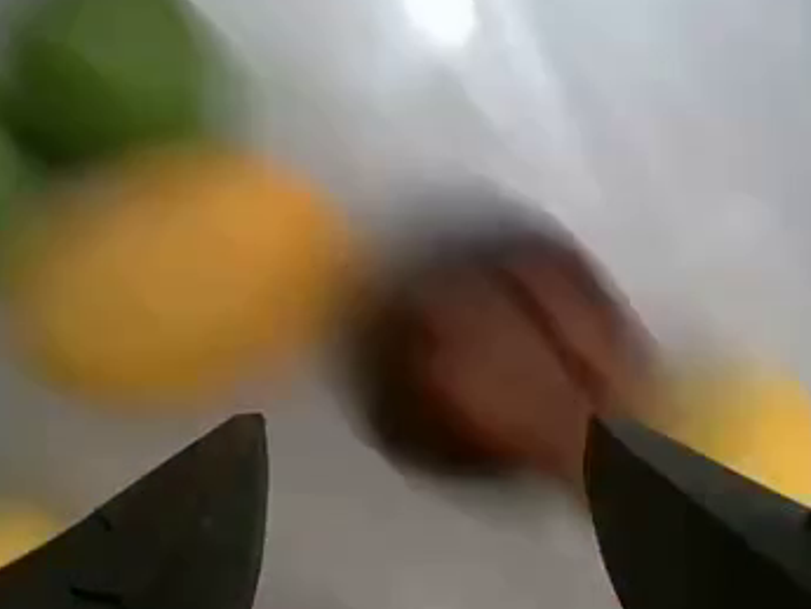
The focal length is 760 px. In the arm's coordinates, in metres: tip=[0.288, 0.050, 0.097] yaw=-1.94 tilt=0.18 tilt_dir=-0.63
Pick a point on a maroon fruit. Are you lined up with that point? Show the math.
Maroon fruit: pixel (497, 346)
Spot straight below the gripper: (373, 315)
Offset right in the image ≈ 0.026 m
Offset up in the image ≈ -0.002 m
Image right, in the arm's axes = (cos(yaw), sin(yaw)) = (cos(-1.94), sin(-1.94)) = (-0.361, -0.933)
Image up, in the arm's axes = (-sin(yaw), cos(yaw)) = (0.933, -0.361)
Move = offset right · image right + offset up · image up = 0.026 · (-0.361, -0.933) + (-0.002) · (0.933, -0.361) = (-0.011, -0.024) m
Target = tip + move = (0.288, 0.050) + (-0.011, -0.024) = (0.277, 0.026) m
Length of the move = √((-0.011)² + (-0.024)²) = 0.026 m
Lined up (within 0.02 m)? 0.026 ≥ 0.02, so no
